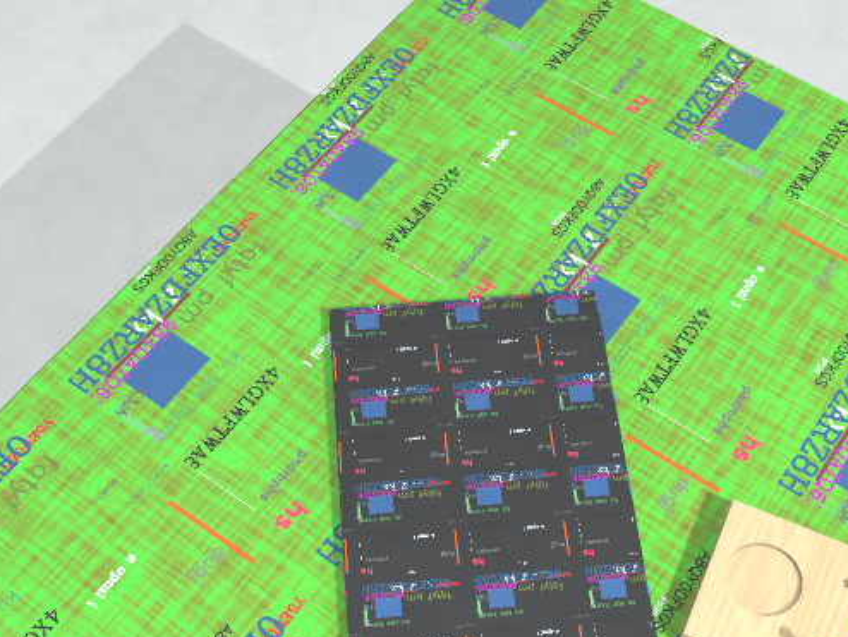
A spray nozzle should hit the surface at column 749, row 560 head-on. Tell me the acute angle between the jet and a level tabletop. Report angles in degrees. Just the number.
90

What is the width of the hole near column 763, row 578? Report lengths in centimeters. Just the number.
4

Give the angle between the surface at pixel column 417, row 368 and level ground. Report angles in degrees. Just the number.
0

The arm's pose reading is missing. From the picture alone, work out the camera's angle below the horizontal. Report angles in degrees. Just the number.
57

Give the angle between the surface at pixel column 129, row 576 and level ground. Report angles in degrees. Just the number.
0

